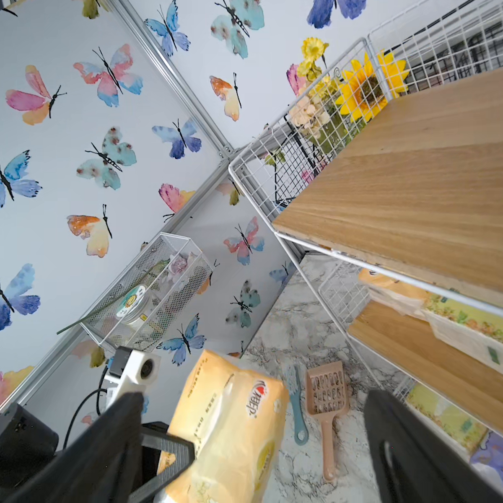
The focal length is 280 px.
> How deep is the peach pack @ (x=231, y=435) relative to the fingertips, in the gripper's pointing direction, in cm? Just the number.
8.9
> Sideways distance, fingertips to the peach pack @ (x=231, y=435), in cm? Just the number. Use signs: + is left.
+1.5
